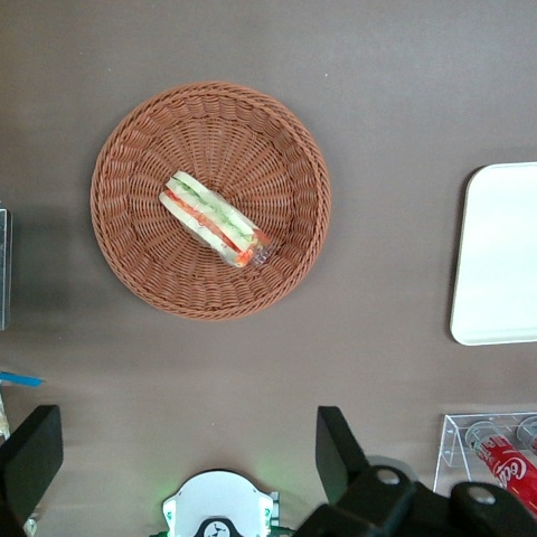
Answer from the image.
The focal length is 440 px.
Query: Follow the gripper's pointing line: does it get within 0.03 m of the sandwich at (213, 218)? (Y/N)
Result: N.
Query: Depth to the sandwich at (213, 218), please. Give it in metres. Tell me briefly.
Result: Around 0.493 m.
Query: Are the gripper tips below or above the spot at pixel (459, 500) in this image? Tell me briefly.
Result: The gripper tips appear above the spot at pixel (459, 500) in the image.
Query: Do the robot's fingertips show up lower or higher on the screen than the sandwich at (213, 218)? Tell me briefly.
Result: In the 2D image, the robot's fingertips appear lower than the sandwich at (213, 218).
